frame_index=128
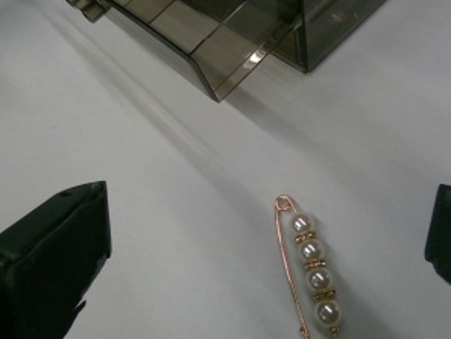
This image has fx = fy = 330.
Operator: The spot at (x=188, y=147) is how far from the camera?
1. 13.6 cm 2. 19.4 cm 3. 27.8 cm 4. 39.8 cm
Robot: 2. 19.4 cm
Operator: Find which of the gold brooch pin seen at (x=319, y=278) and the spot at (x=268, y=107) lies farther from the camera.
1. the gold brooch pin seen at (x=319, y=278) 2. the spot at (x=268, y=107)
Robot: 2. the spot at (x=268, y=107)
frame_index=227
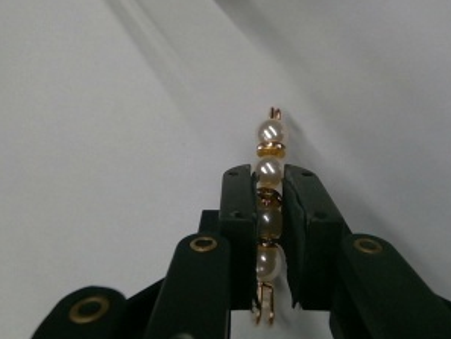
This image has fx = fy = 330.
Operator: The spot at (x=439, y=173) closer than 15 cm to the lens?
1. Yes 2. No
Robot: 1. Yes
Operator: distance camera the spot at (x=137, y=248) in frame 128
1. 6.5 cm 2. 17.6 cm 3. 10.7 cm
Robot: 2. 17.6 cm
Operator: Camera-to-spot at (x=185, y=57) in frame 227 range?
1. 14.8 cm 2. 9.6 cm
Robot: 1. 14.8 cm
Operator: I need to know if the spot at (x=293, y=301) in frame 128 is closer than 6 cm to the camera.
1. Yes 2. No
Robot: 2. No
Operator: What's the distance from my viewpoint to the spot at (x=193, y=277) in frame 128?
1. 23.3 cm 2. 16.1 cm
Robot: 2. 16.1 cm
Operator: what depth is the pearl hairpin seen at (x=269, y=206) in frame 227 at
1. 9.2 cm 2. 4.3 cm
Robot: 1. 9.2 cm
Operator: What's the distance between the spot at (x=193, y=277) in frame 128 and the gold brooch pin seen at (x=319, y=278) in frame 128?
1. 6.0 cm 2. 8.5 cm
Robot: 1. 6.0 cm
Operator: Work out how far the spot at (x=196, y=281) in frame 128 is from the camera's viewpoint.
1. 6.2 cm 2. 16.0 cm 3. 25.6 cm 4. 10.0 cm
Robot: 2. 16.0 cm
